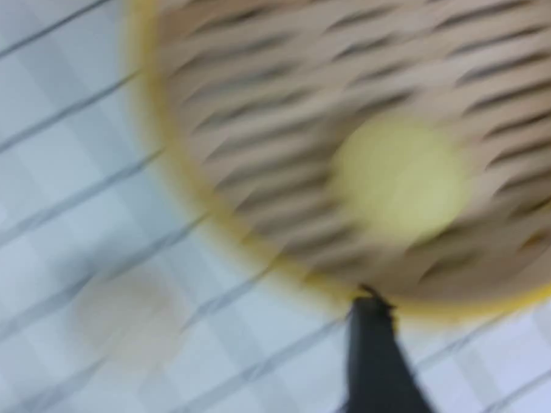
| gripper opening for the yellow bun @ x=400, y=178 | 0.053 m |
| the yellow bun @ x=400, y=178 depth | 0.214 m |
